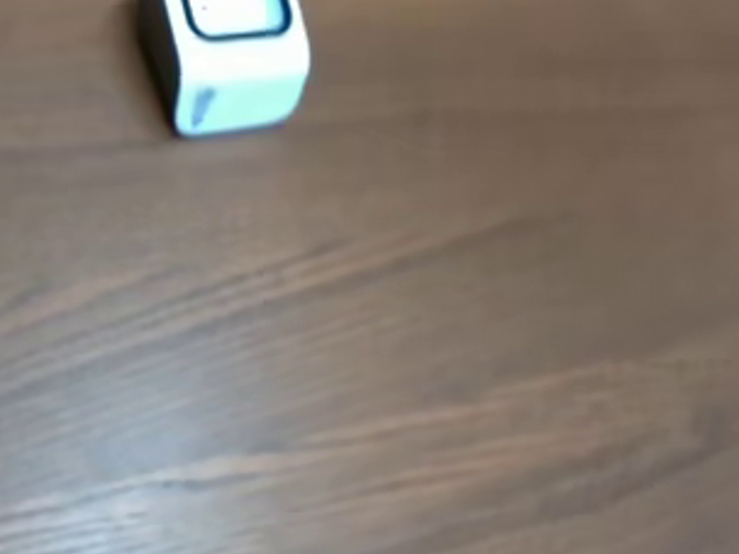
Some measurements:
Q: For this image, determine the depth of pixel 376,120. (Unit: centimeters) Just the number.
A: 59.3
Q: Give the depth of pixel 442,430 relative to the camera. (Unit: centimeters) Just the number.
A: 49.4
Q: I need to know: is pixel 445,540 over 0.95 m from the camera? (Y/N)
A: N.
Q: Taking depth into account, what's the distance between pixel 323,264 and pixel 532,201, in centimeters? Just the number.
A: 18.9
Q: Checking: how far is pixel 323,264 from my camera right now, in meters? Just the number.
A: 0.515
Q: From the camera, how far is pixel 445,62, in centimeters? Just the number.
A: 65.2
